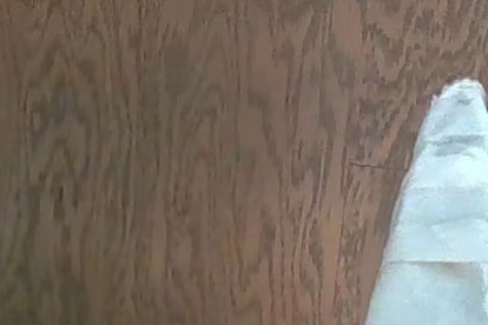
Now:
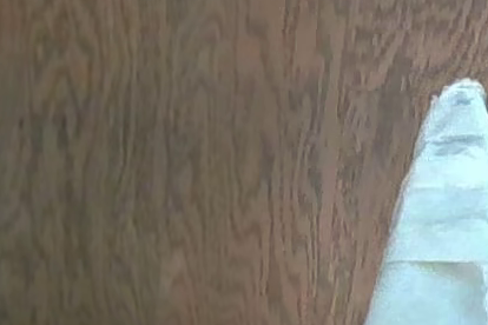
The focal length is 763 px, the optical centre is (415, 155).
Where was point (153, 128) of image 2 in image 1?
[152, 202]
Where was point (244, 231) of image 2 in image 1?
[244, 308]
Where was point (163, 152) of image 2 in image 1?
[162, 226]
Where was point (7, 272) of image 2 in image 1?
out of view
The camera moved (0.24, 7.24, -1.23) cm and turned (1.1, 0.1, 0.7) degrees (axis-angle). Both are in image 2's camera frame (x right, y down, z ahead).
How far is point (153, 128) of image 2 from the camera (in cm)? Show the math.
Match in image 1: (152, 202)
Lens distortion: small
Corrected for the turn = (152, 202) rotated by (-1.1, -0.1, -0.7) degrees = (151, 220)
Disparity in y = 220 - 128 = 92 px
Pixels from centre = 220 - 155 = 65 px
Depth = (focal length * move down - pixels from centre * move ahead) / disparity = (763 * 7.24 - 65 * (-1.23)) / 92 = (5524.12 - (-79.95)) / 92 = 5604.07 / 92 = 60.9 cm
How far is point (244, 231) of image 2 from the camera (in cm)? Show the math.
Match in image 1: (244, 308)
Lens distortion: small
Corrected for the turn = (244, 308) rotated by (-1.1, -0.1, -0.7) degrees = (244, 325)
Disparity in y = 325 - 231 = 94 px
Pixels from centre = 325 - 155 = 170 px
Depth = (focal length * move down - pixels from centre * move ahead) / disparity = (763 * 7.24 - 170 * (-1.23)) / 94 = (5524.12 - (-209.1)) / 94 = 5733.22 / 94 = 61.0 cm
